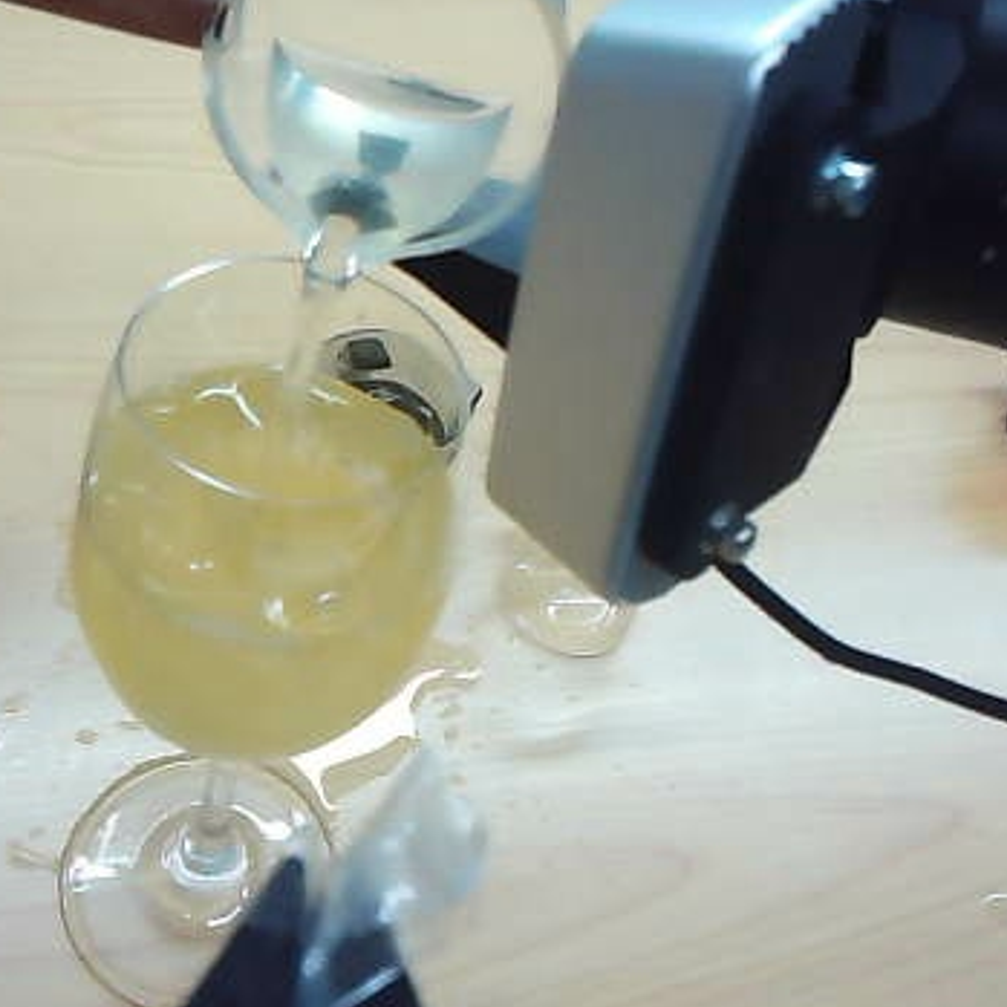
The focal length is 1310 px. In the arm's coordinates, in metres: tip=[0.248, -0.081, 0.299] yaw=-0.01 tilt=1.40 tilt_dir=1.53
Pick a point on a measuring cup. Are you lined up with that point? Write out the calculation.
Measuring cup: at (362, 41)
Spot straight below the gripper: below the image
Gap right in the image ≈ -0.005 m
Gap up in the image ≈ 0.150 m
Image right, in the arm's axes = (cos(yaw), sin(yaw)) = (cos(-0.01), sin(-0.01)) = (1.000, -0.010)
Image up, in the arm's axes = (-sin(yaw), cos(yaw)) = (0.010, 1.000)
Move = gap right × image right + gap up × image up = -0.005 × (1.000, -0.010) + 0.150 × (0.010, 1.000) = (-0.004, 0.150) m
New position = tip + move = (0.248, -0.081) + (-0.004, 0.150) = (0.244, 0.069) m
Distance to move = √((-0.004)² + 0.150²) = 0.150 m
Lined up (within 0.02 m)? 0.150 ≥ 0.02, so no
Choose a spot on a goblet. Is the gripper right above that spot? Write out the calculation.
Goblet: at (264, 558)
Spot straight below the gripper: below the image
Gap right in the image ≈ -0.011 m
Gap up in the image ≈ 0.117 m
Image right, in the arm's axes = (cos(yaw), sin(yaw)) = (cos(-0.01), sin(-0.01)) = (1.000, -0.010)
Image up, in the arm's axes = (-sin(yaw), cos(yaw)) = (0.010, 1.000)
Move = gap right × image right + gap up × image up = -0.011 × (1.000, -0.010) + 0.117 × (0.010, 1.000) = (-0.010, 0.117) m
New position = tip + move = (0.248, -0.081) + (-0.010, 0.117) = (0.238, 0.036) m
Distance to move = √((-0.010)² + 0.117²) = 0.117 m
Lined up (within 0.02 m)? 0.117 ≥ 0.02, so no
